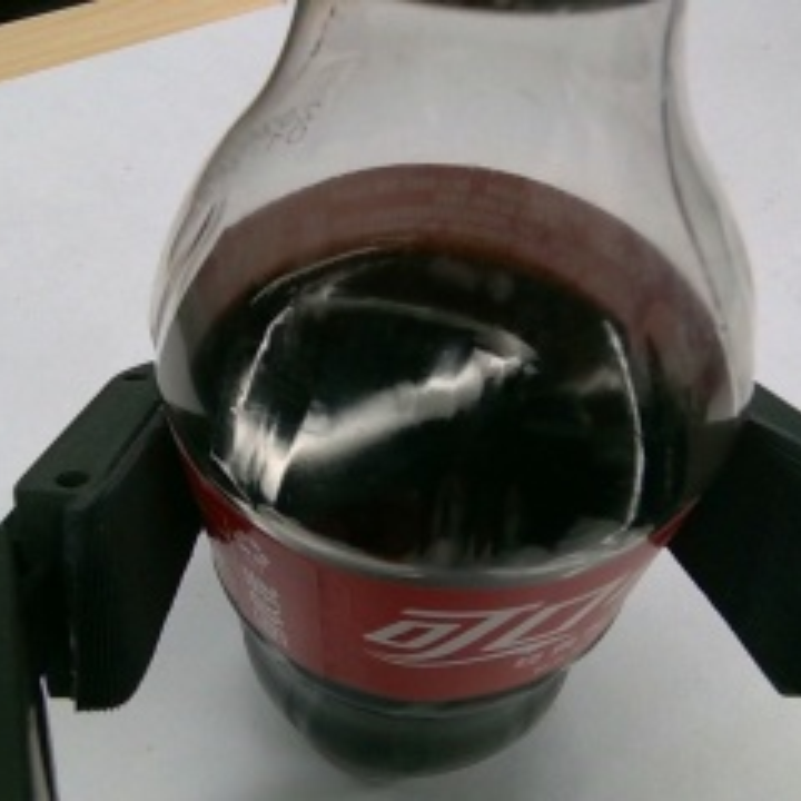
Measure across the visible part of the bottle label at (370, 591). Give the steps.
True span ~ 4.8 cm
Opposite edges: (222, 577), (614, 614)
Span in the image = sqrt((614 - 222)**2 + (614 - 577)**2) = 394 px
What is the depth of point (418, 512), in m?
0.07
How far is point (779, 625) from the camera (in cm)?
8.5
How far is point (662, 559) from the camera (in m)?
0.17
